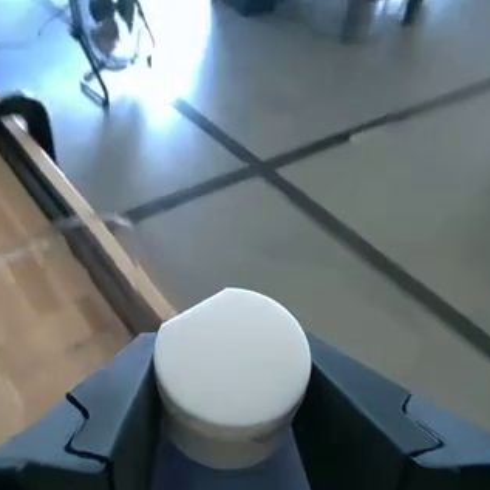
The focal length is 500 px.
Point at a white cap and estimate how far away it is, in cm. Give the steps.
Location: (231, 347)
Edge pixels: (232, 289), (232, 467)
Apparent size = 467 − 289 = 178 px
True size ≈ 3.3 cm
Distance from the camera = focal length × true size ÷ apparent size = 500 × 3.3 ÷ 178 = 9.3 cm
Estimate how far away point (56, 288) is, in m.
0.408
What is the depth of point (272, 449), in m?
0.092
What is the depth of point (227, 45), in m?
2.788
